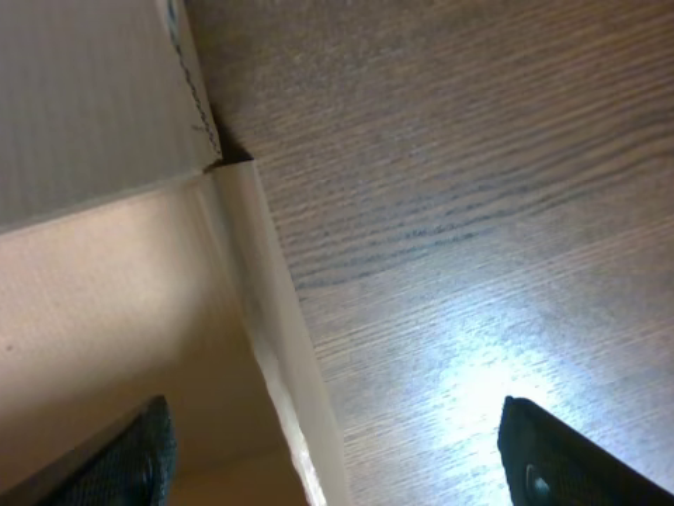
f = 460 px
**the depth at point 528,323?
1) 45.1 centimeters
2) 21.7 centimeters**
2

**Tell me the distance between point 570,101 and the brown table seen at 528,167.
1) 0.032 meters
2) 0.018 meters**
1

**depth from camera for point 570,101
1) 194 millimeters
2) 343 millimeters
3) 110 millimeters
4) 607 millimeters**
1

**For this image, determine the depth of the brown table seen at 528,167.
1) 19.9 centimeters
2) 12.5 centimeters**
1

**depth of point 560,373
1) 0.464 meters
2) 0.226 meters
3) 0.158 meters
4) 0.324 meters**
2

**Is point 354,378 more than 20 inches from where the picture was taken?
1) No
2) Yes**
1

